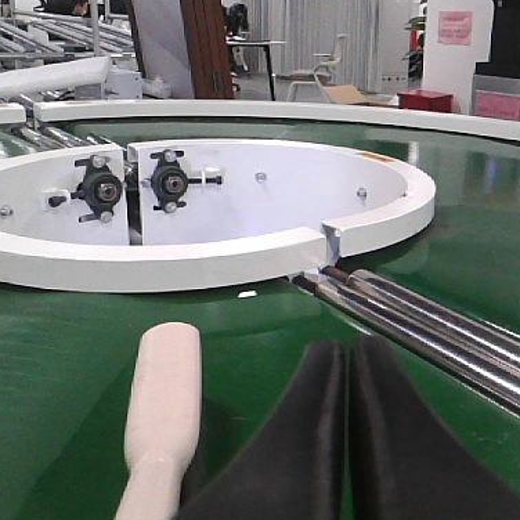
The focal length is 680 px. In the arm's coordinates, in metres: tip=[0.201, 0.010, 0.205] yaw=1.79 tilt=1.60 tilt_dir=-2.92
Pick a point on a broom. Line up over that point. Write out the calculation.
Broom: pixel (159, 421)
Spot straight below the gripper: below the image
Offset right in the image ≈ -0.085 m
Offset up in the image ≈ 0.192 m
Image right, in the arm's axes = (cos(yaw), sin(yaw)) = (cos(1.79), sin(1.79)) = (-0.217, 0.976)
Image up, in the arm's axes = (-sin(yaw), cos(yaw)) = (-0.976, -0.217)
Move = offset right × image right + offset up × image up = -0.085 × (-0.217, 0.976) + 0.192 × (-0.976, -0.217) = (-0.169, -0.125) m
New position = tip + move = (0.201, 0.010) + (-0.169, -0.125) = (0.032, -0.115) m
Length of the move = √((-0.169)² + (-0.125)²) = 0.210 m
Lined up already (within 0.02 m)? 0.210 ≥ 0.02, so no
